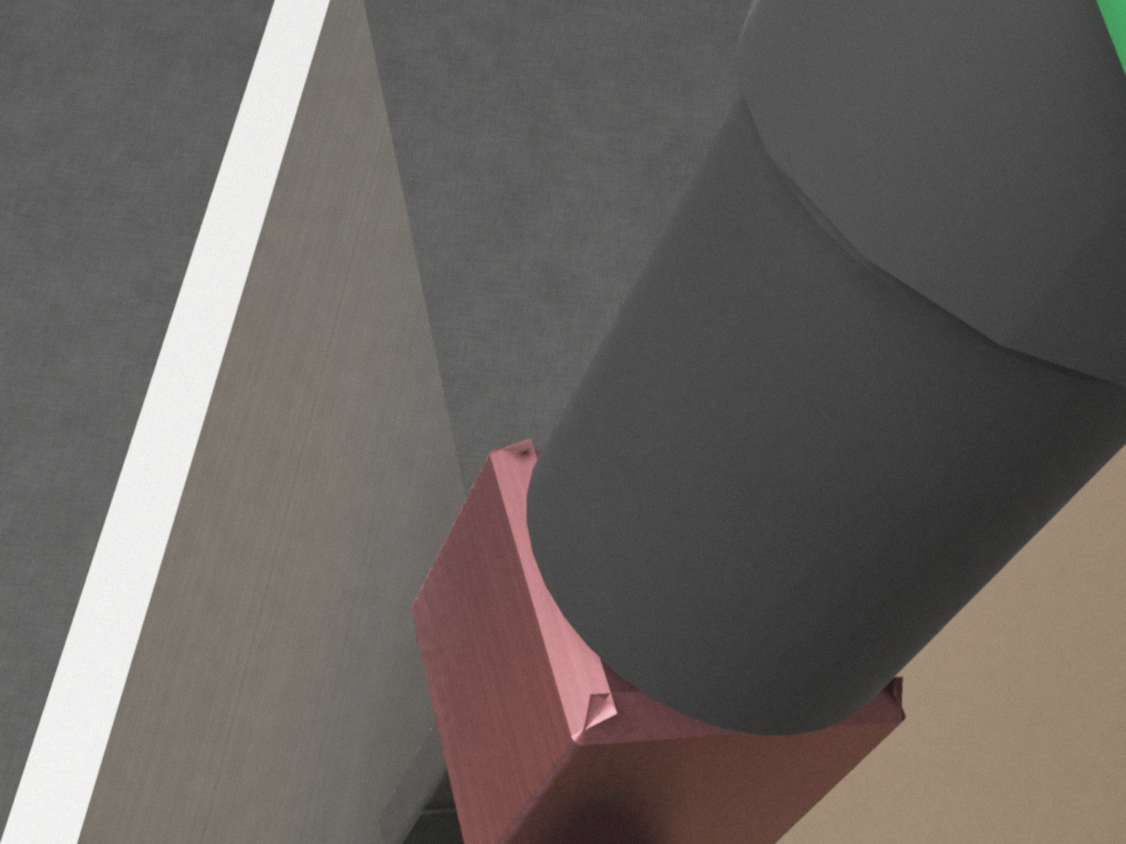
Of pixel [633, 259] and pixel [245, 352], the more distant from the viewpoint is pixel [633, 259].
The camera sees pixel [357, 209] at a depth of 0.588 m.
Between pixel [823, 679] and pixel [828, 185], the one closer to the camera is pixel [828, 185].
Between pixel [1117, 807] and pixel [837, 535], the one more in the foreground is pixel [837, 535].
The Euclidean distance from pixel [357, 209] to pixel [245, 352] measures 0.142 m.
